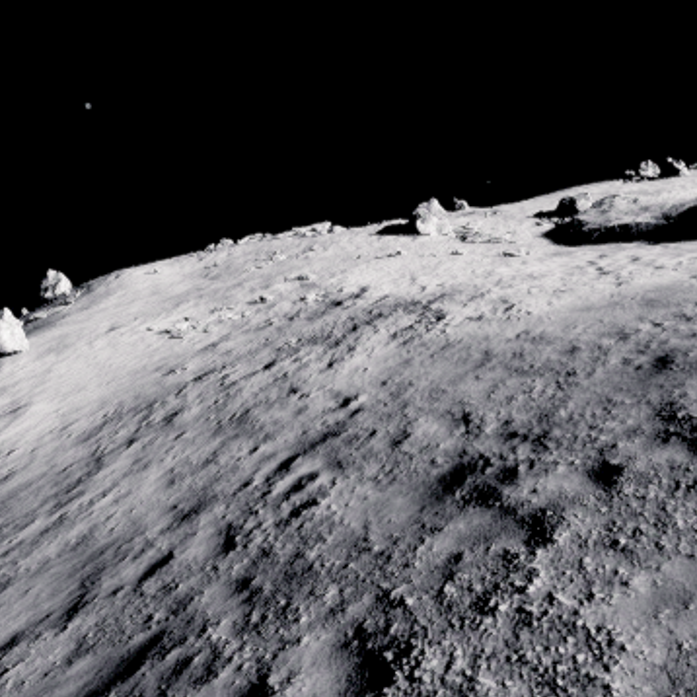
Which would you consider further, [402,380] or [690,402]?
[402,380]

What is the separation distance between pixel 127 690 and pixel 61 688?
1001 millimetres

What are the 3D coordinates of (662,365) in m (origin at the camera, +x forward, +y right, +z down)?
(9.78, 4.69, 0.19)

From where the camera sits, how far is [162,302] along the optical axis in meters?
41.9

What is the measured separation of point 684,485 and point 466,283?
894 inches

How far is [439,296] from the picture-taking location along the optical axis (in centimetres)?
2432

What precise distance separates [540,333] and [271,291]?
2647 centimetres

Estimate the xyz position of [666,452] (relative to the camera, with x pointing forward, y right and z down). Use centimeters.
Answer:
(682, 325, 103)

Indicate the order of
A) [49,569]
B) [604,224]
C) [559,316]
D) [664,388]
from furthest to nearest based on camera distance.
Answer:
[604,224]
[559,316]
[49,569]
[664,388]

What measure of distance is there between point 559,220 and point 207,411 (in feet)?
149

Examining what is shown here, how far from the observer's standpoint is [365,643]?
530cm

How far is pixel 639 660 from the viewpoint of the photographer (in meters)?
4.14

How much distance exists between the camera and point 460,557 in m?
6.14

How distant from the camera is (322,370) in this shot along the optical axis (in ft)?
56.1

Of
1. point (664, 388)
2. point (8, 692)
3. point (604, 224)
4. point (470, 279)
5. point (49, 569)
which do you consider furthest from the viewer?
point (604, 224)

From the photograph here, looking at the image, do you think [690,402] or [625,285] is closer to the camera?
[690,402]

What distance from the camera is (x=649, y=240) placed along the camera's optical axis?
4080cm

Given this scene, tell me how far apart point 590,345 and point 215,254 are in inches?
2055

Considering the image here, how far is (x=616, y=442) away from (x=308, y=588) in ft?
12.6

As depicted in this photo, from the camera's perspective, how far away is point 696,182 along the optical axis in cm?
6894

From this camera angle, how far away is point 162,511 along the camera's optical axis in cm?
1105

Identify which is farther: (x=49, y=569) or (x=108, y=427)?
(x=108, y=427)

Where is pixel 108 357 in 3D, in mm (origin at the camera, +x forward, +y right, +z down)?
(29313, -11540, 333)
